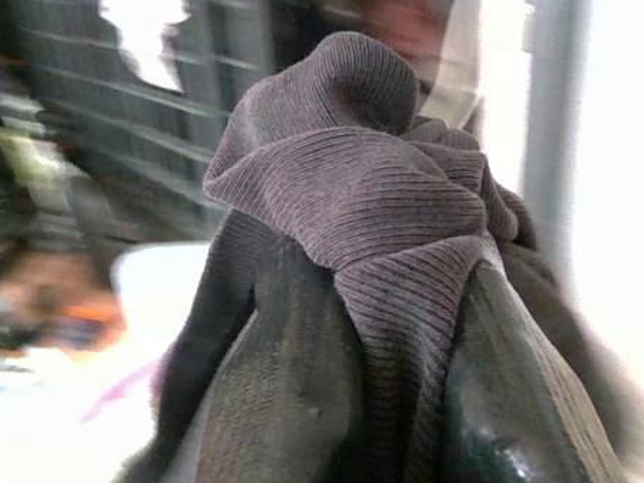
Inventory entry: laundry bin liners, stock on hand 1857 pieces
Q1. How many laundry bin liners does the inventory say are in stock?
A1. The inventory lists 1857 pieces in stock.

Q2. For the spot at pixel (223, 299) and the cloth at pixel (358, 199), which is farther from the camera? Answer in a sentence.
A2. In this photo, of the spot at pixel (223, 299) and the cloth at pixel (358, 199), the more distant one is the spot at pixel (223, 299).

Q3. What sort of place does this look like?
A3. A cluttered, blurry indoor space

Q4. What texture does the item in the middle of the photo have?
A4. Fine ribbed lines

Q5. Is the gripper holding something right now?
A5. Yes, it is holding a piece of fabric.

